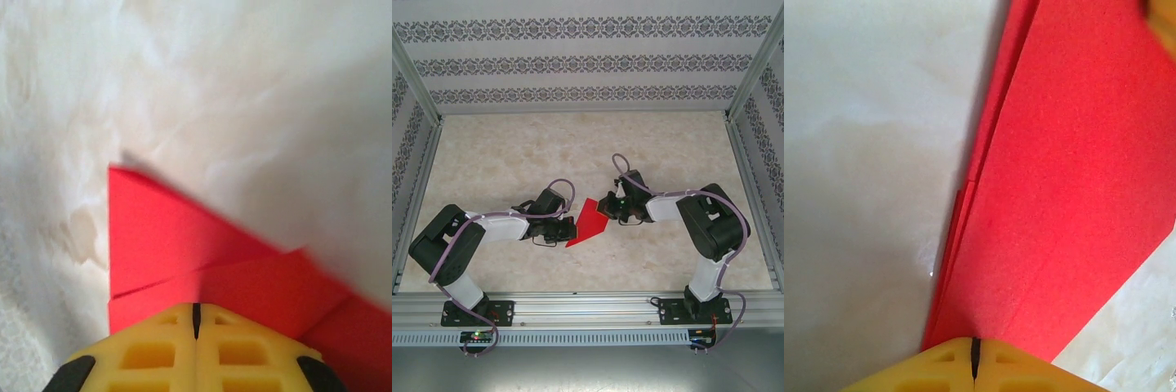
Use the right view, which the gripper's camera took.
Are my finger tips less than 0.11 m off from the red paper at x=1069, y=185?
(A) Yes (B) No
A
